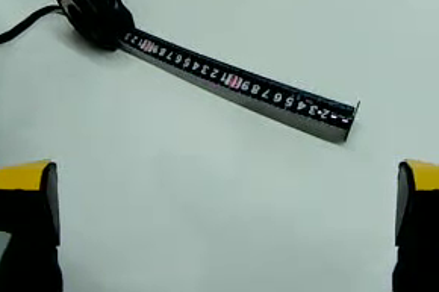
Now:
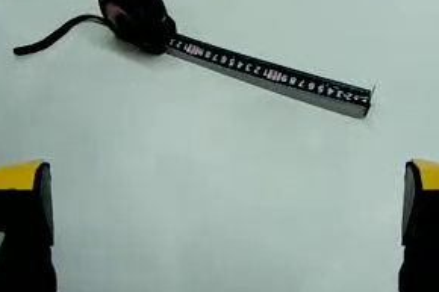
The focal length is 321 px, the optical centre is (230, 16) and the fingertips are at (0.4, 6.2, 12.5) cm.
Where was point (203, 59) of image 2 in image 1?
[157, 58]
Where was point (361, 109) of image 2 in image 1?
[340, 131]
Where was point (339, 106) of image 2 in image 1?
[314, 126]
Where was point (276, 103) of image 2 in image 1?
[239, 113]
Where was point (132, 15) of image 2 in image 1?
[80, 4]
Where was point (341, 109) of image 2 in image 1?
[316, 130]
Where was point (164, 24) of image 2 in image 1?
[116, 15]
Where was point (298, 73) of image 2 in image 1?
[264, 80]
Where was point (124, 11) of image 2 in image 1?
[73, 0]
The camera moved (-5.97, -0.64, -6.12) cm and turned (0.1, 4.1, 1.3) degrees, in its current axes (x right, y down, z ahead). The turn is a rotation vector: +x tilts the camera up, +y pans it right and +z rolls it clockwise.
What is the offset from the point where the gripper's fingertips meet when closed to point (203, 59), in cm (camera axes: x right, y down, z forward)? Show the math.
Match in image 1: (157, 58)
Lens distortion: small
Corrected for the turn = (157, 58) rotated by (-0.1, -4.1, -1.3) degrees = (133, 61)
Disparity in x = 133 - 203 = -70 px
Pixels from centre = 133 - 230 = -97 px
Depth = (focal length * move right - pixels from centre * move ahead) / disparity = (321 * (-5.97) - (-97) * (-6.12)) / (-70) = (-1916.37 - 593.64) / (-70) = -2510.01 / (-70) = 35.9 cm
Right of the camera = (x - centre x) * depth / focal length = (203 - 230) * 35.9 / 321 = -3.0 cm
Down from the camera = (y - centre y) * depth / focal length = (59 - 16) * 35.9 / 321 = 4.8 cm
Offset = (right, down, depth) - fingertips = (-3.0, 4.8, 35.9) - (0.4, 6.2, 12.5) = (-3.4, -1.4, 23.4) cm
Between the fingers? no
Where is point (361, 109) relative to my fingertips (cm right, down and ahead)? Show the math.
Match in image 1: (340, 131)
Lens distortion: too large to triangulate
Depth by eye ≈ 28.2 cm
Right of the camera ≈ 12.6 cm
Down from the camera ≈ 8.9 cm
Offset = (right, down, depth) - fingertips = (12.6, 8.9, 28.2) - (0.4, 6.2, 12.5) = (12.2, 2.7, 15.7) cm
Between the fingers? no
